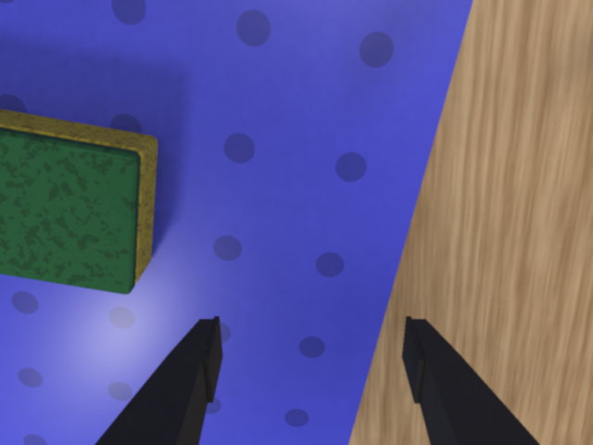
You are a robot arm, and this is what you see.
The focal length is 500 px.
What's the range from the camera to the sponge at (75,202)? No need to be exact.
0.18m

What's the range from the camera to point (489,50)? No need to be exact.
0.18m

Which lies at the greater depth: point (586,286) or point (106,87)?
Point (586,286)

